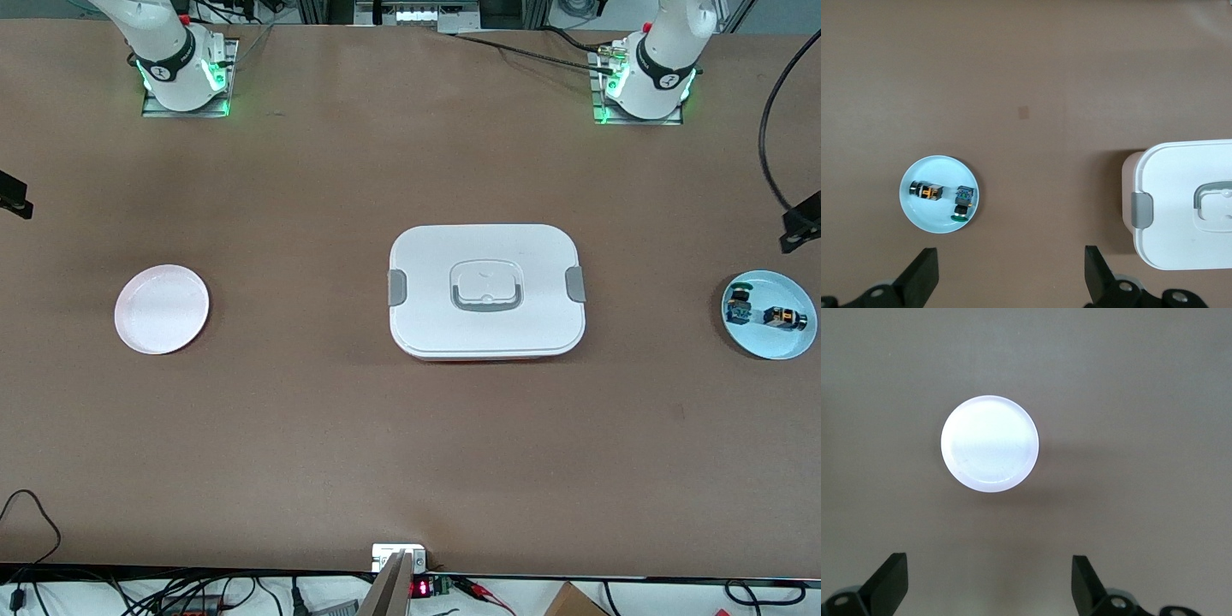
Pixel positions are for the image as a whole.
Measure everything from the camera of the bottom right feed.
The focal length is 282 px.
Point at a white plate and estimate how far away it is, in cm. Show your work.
Position in the image: (988, 443)
Endpoints: (955, 409), (1024, 479)
Size in the image = √((1024 - 955)² + (479 - 409)²) = 98 px
True size ≈ 18.7 cm
Depth = focal length × true size / size in the image = 282 × 18.7 / 98 = 53.8 cm
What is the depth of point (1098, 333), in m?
0.501
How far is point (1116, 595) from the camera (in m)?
0.110
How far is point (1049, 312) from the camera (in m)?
0.496
